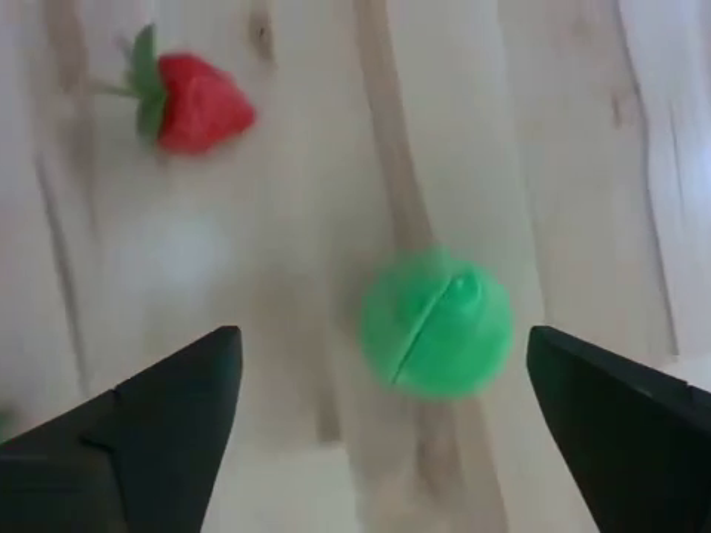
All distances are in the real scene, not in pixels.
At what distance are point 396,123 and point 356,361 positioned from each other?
0.092 metres

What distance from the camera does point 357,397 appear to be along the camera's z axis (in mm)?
185

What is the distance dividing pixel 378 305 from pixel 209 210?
0.070 m

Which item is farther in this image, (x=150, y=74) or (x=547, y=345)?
(x=150, y=74)

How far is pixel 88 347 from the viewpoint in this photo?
0.561 feet

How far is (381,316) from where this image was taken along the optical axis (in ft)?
0.557

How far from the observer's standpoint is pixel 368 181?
7.22 inches

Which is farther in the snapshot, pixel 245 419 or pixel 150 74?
pixel 245 419

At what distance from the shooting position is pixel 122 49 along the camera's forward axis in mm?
170

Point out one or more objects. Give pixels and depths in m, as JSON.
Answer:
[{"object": "green ball", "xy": [436, 322], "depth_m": 0.155}]

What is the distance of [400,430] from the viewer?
0.616ft

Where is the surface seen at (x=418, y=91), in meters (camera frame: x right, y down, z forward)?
(0.024, -0.068, 0.185)

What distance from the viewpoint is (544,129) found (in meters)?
0.193

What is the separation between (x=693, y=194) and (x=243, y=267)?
0.619ft

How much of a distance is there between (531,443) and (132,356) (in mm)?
159

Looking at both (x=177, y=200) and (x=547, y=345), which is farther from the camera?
(x=177, y=200)

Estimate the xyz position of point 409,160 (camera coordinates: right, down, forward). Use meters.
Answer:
(0.021, -0.041, 0.185)

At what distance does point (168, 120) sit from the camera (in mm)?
154
